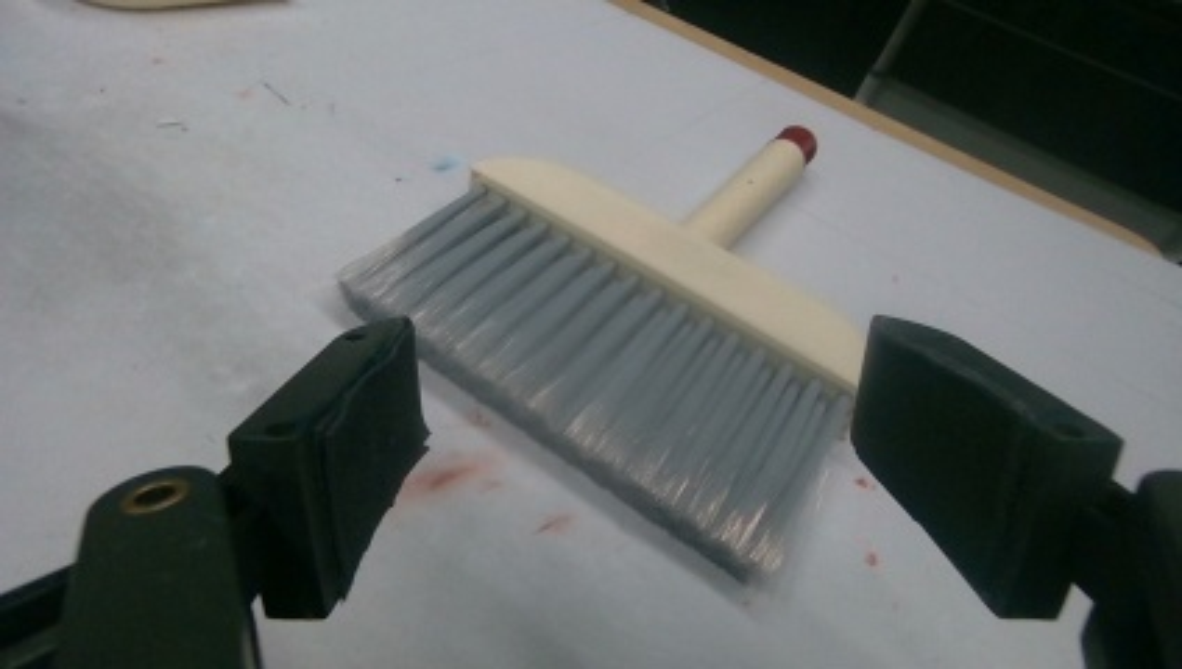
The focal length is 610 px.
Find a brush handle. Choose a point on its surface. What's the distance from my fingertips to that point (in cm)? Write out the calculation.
Where the fingertips would meet: pixel (637, 369), depth: about 11.2 cm
Brush handle: pixel (765, 177), depth: about 26.9 cm
Forward = object depth - fingertip depth = 26.9 - 11.2 = 15.7 cm
Right of the fingertips: about 6.9 cm
Down from the fingertips: about -7.7 cm
Straight-line distance = sqrt(forward^2 + right^2 + down^2) = sqrt(15.7^2 + 6.9^2 + (-7.7)^2) = 18.8 cm
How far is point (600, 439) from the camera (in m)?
0.165
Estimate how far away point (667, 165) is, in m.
0.303
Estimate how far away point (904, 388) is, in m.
0.088
